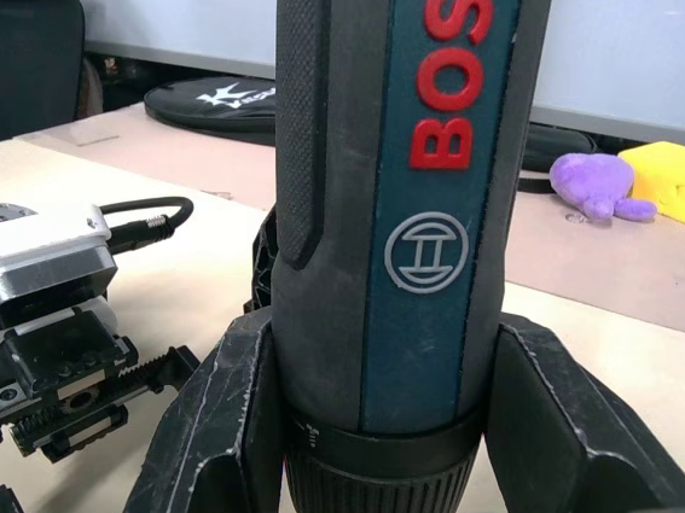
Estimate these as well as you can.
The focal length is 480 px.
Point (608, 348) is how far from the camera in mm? The range from the camera to point (608, 348) is 302 millimetres.
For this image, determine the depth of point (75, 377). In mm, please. The camera sees point (75, 377) at a depth of 182 millimetres.
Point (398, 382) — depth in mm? Judging by eye, point (398, 382) is 71 millimetres from the camera.
